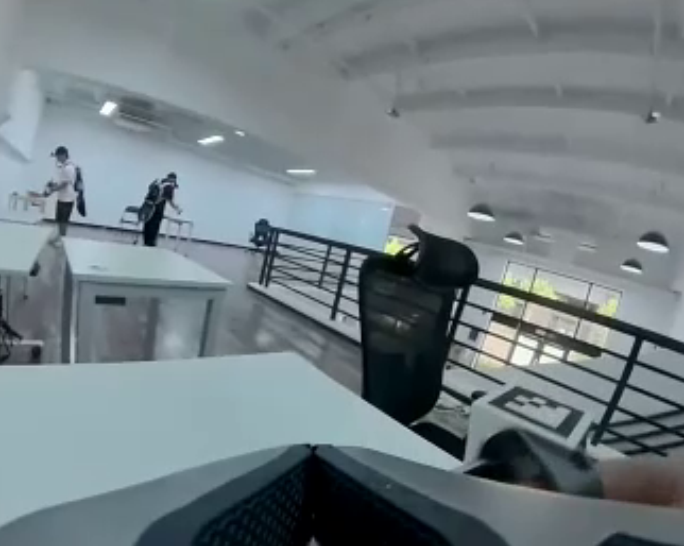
Operator: What's the camera-distance offset of the surface at (328, 202) beyond the surface at (419, 83)? Roughly is fine.
Robot: 1.1 m.
Operator: Does the surface at (587, 151) lie beyond 2 m of the camera?
Robot: Yep.
Operator: Where along the depth axis is the surface at (149, 457), counting from the camera? Roughly is fine.
Robot: 0.3 m.
